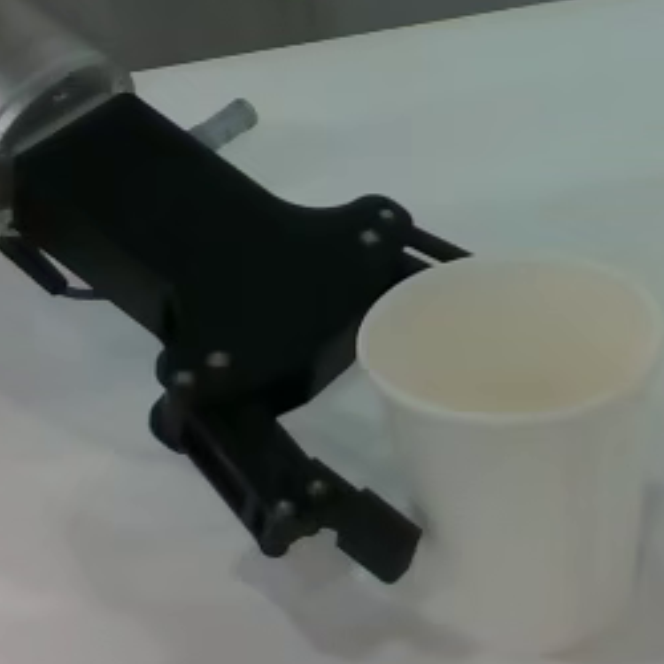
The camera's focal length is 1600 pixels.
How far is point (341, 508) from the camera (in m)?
0.365
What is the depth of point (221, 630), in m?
0.412
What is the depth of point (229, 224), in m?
0.397
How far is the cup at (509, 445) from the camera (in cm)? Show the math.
Physical span ≈ 9.8 cm
Endpoints: (509, 258), (509, 652)
Span in the image = 652 - 258 = 394 px
Depth = focal length × physical span / span in the image = 1600 × 9.8 / 394 = 39.8 cm
